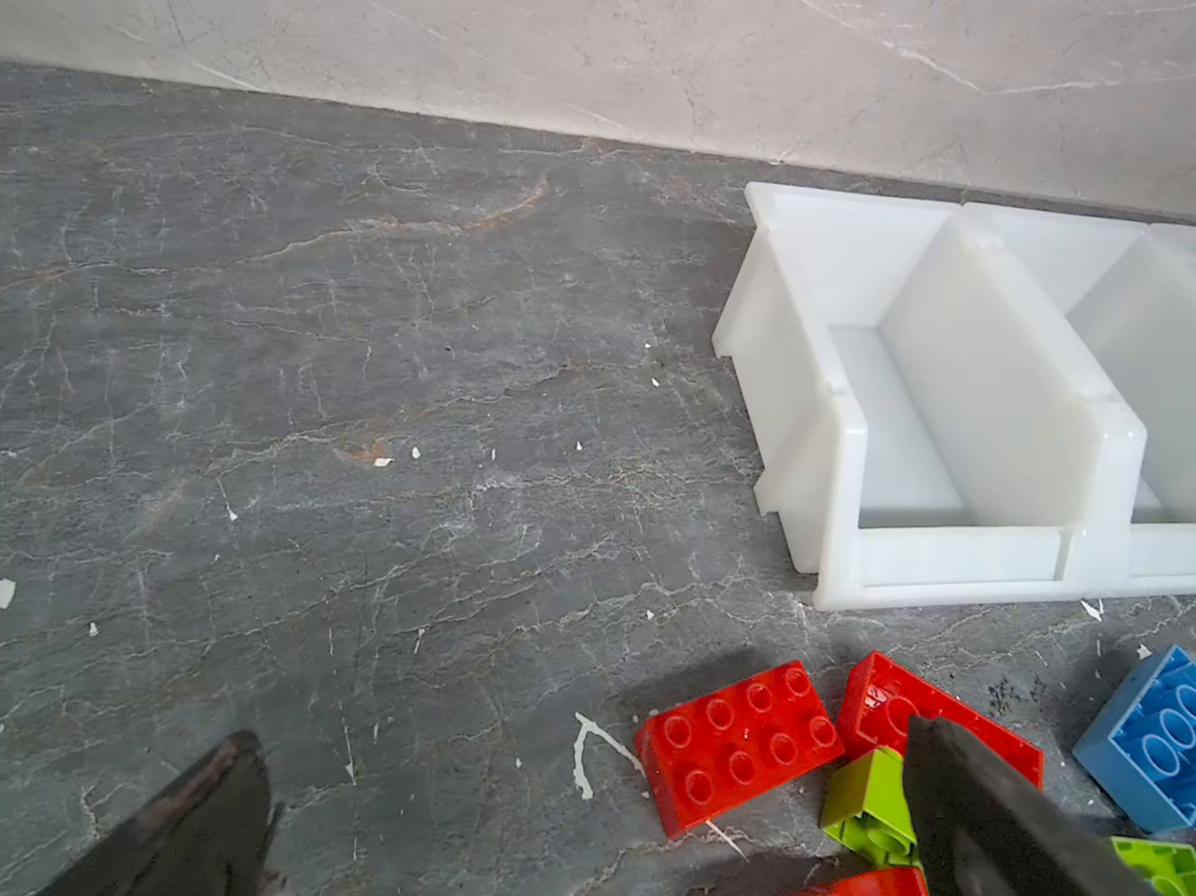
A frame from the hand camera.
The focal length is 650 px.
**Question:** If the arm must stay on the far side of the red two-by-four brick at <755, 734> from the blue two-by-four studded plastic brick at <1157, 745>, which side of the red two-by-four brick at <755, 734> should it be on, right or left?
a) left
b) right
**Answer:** a)

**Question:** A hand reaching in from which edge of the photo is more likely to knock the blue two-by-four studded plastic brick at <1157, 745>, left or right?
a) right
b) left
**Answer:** a)

